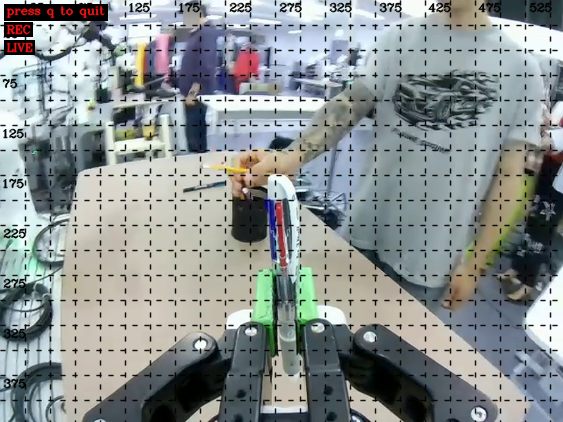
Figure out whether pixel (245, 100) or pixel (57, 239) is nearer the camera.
Pixel (57, 239).
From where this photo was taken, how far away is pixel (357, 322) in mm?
482 mm.
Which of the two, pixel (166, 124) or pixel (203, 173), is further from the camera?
Pixel (166, 124).
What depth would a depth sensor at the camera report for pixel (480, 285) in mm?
1903 mm.
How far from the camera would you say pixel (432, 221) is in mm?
681 mm.
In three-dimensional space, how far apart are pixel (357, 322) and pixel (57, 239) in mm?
826 mm.
